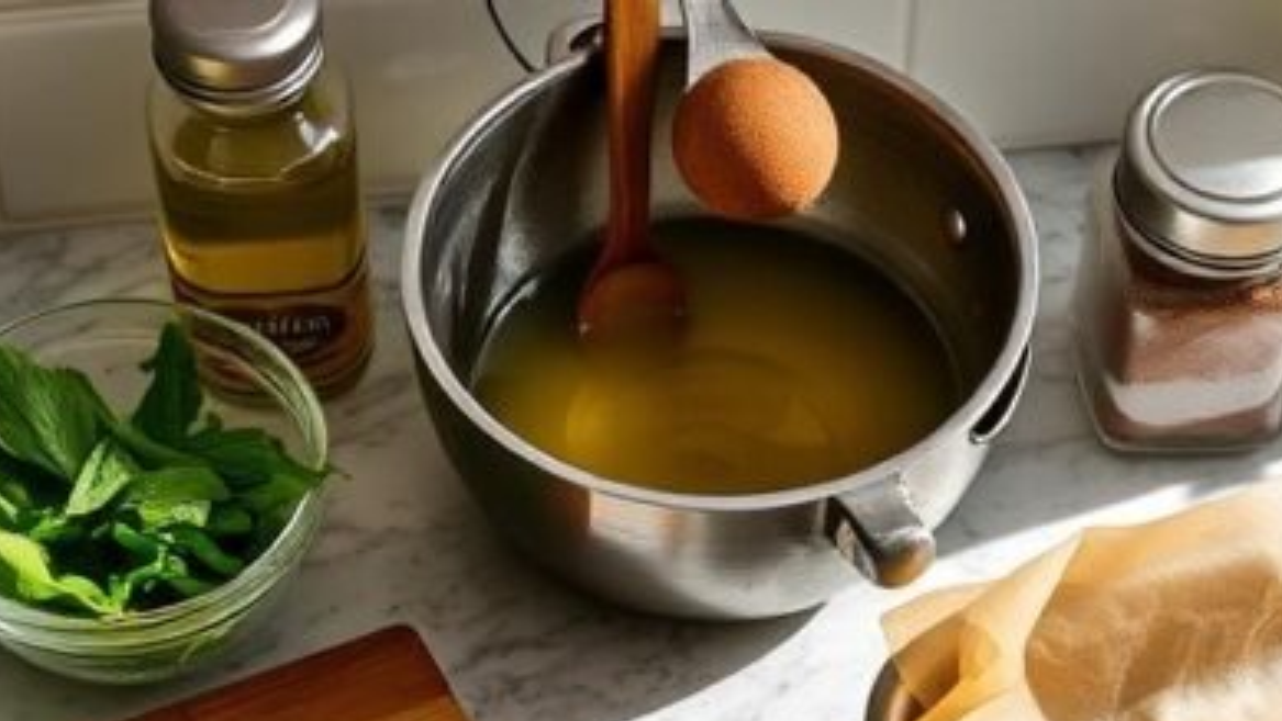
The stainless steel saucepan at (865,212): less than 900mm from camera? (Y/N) N
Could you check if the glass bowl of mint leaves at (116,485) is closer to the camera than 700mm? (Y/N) N
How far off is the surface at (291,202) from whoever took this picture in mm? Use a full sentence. The surface at (291,202) sits 1103mm from the camera.
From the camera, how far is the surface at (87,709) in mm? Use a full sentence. In camera coordinates, the surface at (87,709) has a depth of 1106mm.
